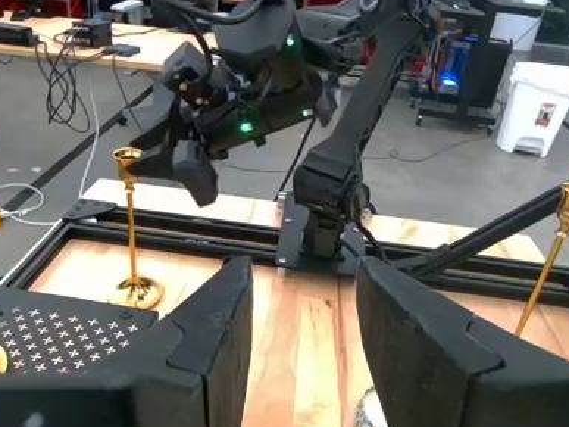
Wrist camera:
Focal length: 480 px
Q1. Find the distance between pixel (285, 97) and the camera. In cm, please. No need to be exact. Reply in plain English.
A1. It's roughly 45 centimeters from the lens.

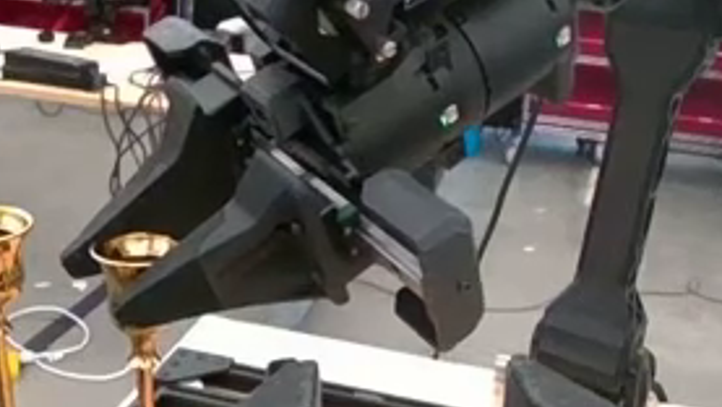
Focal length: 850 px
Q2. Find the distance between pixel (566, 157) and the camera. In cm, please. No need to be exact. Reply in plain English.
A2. It's roughly 467 centimeters from the lens.

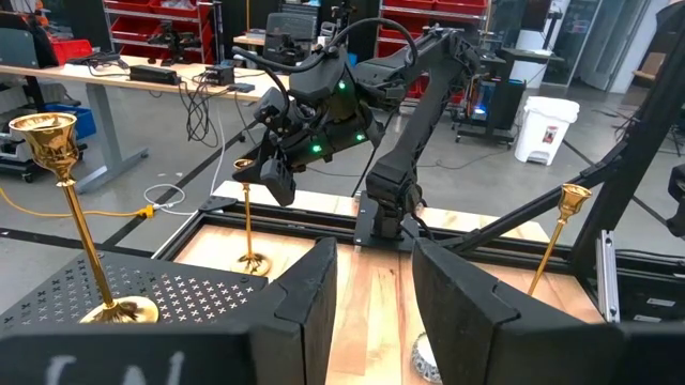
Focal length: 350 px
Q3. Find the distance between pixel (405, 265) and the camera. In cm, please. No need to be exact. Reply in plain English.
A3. It's roughly 63 centimeters from the lens.

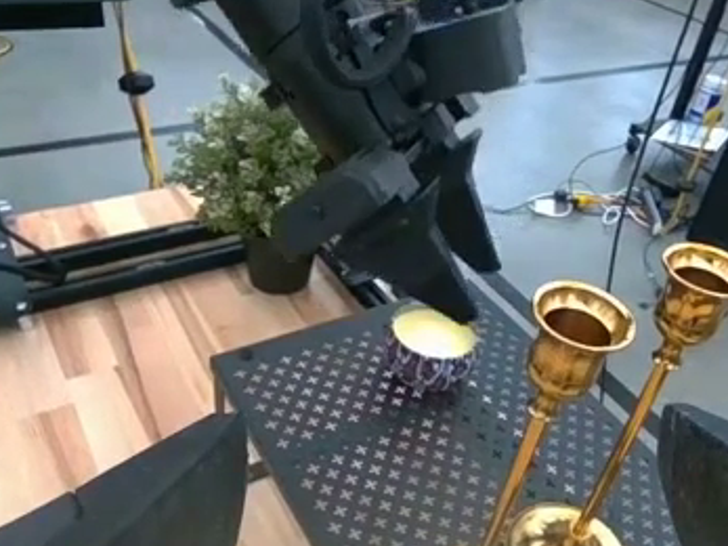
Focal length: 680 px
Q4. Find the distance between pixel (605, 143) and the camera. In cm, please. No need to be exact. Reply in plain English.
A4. It's roughly 315 centimeters from the lens.

